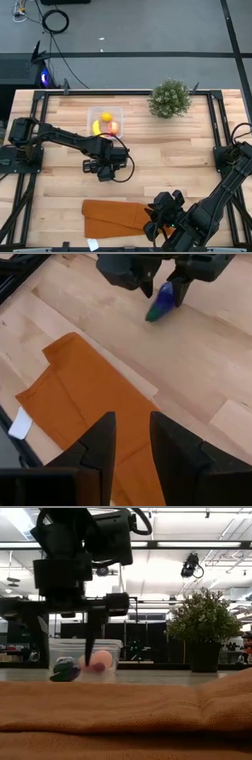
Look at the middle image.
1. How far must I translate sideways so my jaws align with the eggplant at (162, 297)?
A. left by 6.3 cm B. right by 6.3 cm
B
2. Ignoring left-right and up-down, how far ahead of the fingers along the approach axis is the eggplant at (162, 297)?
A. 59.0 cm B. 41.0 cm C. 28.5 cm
C
